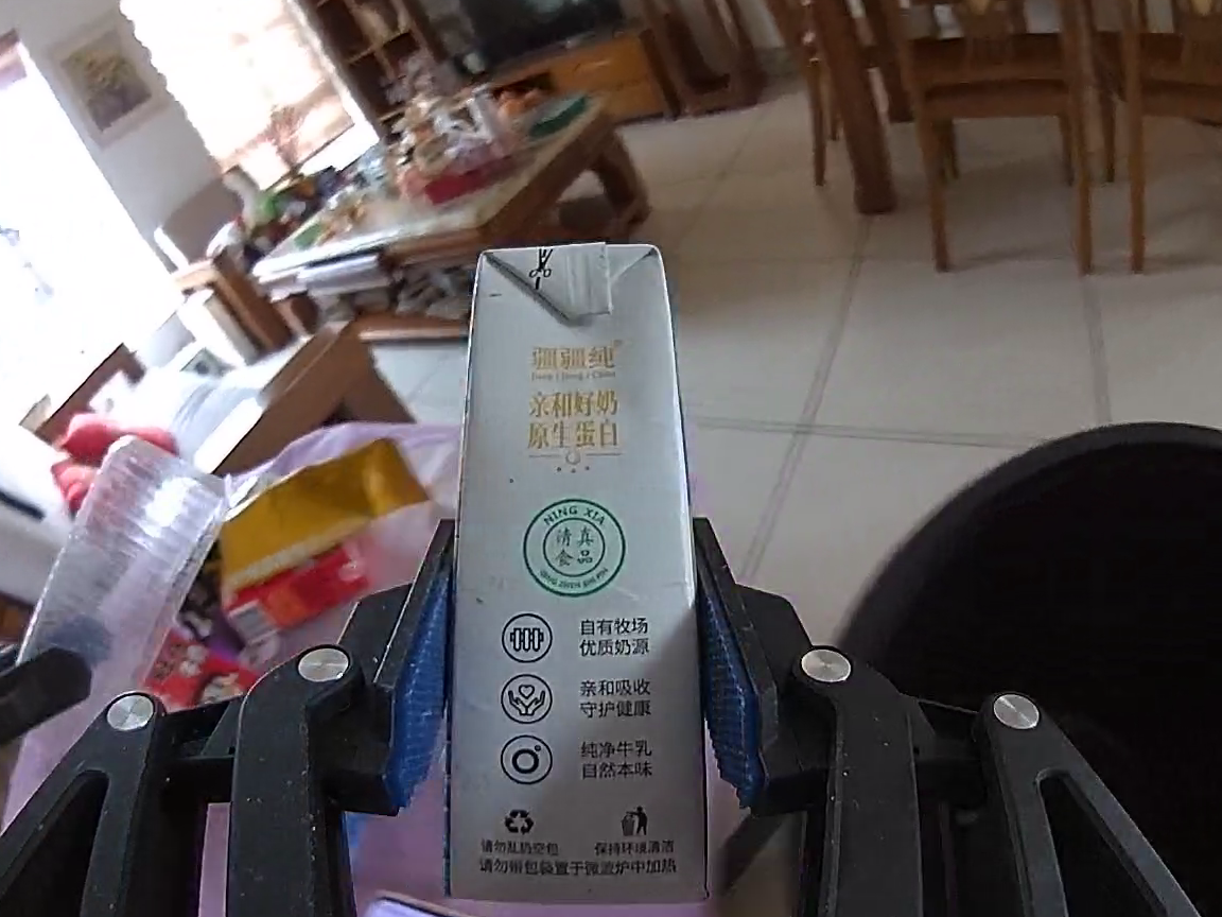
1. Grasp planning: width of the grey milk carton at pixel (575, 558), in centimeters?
Looks like 4 cm.
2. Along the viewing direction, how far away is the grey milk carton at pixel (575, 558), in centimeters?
It's roughly 12 cm from the lens.
